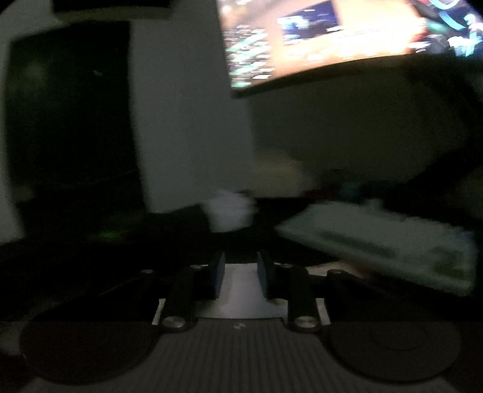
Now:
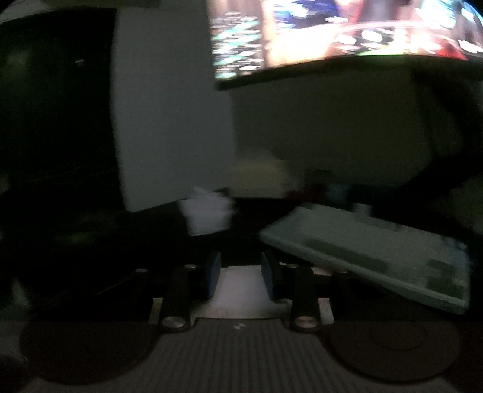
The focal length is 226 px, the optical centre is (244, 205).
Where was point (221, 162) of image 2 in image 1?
[241, 166]
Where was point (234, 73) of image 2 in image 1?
[249, 82]
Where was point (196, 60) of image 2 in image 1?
[212, 68]
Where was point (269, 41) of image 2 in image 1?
[278, 51]
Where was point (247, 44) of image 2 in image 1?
[258, 55]
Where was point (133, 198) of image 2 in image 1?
[156, 200]
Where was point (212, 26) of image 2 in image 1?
[225, 38]
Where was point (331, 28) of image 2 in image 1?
[332, 36]
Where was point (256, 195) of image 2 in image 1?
[274, 195]
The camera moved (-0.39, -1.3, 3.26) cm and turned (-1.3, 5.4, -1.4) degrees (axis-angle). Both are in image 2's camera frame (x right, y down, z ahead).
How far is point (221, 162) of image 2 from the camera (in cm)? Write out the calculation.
In image 1: (241, 166)
Lens distortion: small
Corrected for the turn = (241, 166) rotated by (1.3, -5.4, 1.4) degrees = (221, 160)
Parallax in y = 160 - 162 = -2 px, too small to triangulate
Depth by eye ≈ 87.2 cm
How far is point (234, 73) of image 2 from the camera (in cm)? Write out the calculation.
In image 1: (249, 82)
Lens distortion: too large to triangulate
Depth by eye ≈ 34.8 cm
